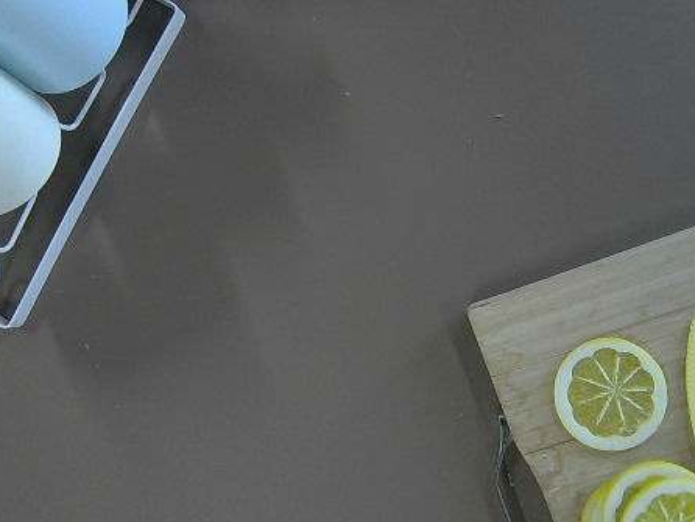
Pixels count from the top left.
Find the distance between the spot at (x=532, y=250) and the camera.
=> 0.417 m
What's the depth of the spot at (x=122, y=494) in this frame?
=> 0.446 m
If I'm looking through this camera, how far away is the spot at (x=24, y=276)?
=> 0.457 m
